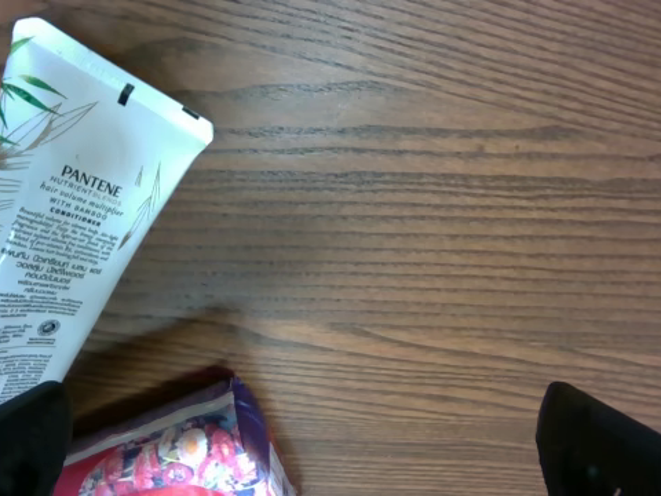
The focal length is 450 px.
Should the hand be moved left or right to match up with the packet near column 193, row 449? left
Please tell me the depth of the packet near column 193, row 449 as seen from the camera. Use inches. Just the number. 7.1
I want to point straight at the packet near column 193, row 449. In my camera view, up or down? down
